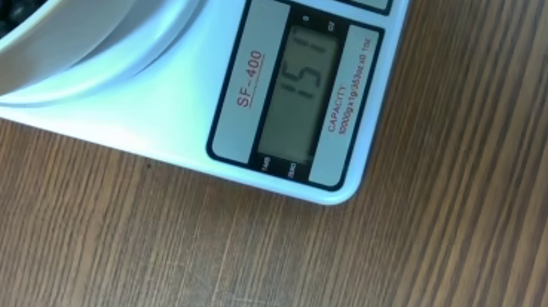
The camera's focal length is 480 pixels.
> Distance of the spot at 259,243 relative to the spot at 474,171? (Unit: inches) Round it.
4 in.
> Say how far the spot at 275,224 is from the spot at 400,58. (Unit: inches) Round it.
3 in.
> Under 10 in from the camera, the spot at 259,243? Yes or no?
Yes.
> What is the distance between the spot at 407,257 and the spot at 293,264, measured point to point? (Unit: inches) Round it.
2 in.
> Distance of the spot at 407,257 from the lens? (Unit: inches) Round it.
8 in.
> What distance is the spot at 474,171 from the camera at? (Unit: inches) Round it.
8 in.
